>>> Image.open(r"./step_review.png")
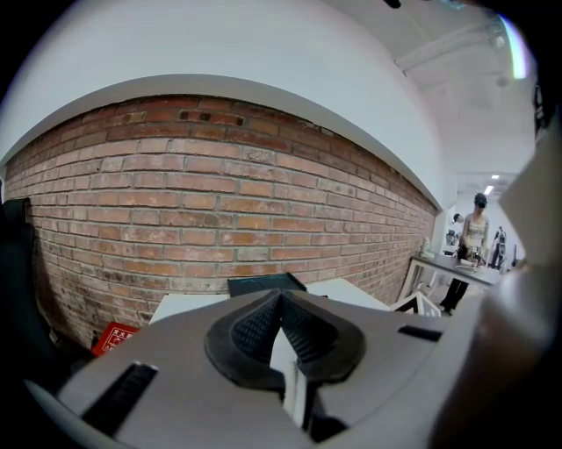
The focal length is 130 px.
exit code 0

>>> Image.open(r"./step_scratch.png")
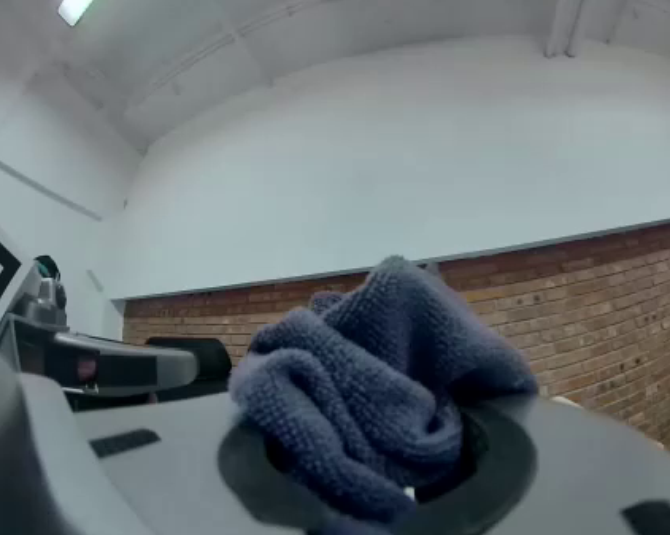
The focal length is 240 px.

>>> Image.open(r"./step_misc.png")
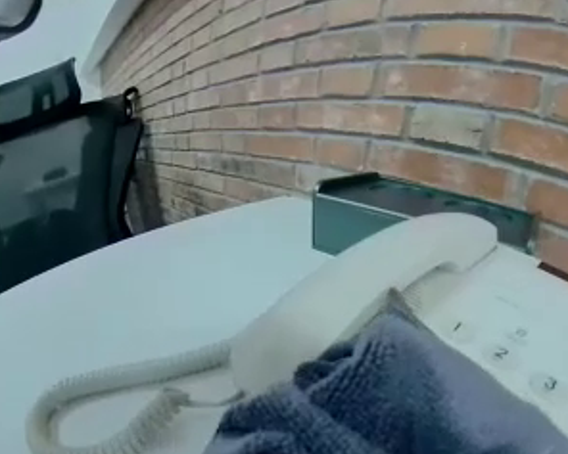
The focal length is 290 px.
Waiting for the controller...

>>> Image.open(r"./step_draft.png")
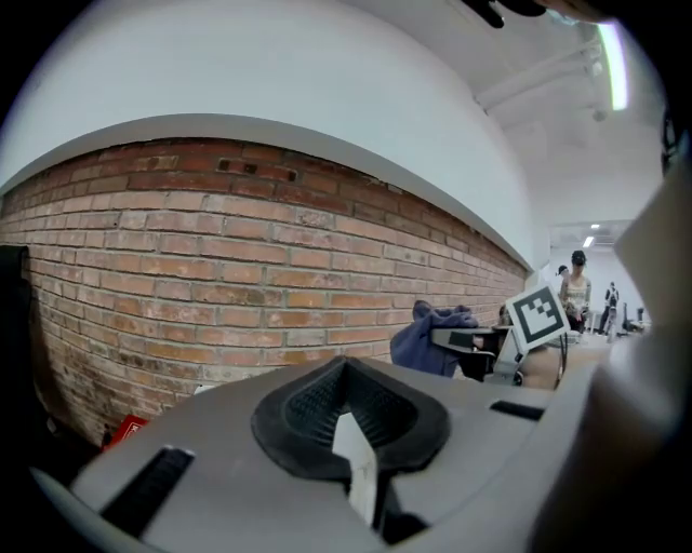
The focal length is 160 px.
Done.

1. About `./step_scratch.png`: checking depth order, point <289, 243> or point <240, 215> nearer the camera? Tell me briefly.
Pretty sure it's point <289, 243>.
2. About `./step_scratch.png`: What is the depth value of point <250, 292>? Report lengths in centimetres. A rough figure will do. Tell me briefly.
The depth is 143 centimetres.
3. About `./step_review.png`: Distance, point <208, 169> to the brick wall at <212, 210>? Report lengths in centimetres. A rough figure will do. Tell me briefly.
It comes to 13 centimetres.
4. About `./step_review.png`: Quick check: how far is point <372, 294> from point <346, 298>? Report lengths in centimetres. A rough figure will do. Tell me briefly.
My estimate is 60 centimetres.
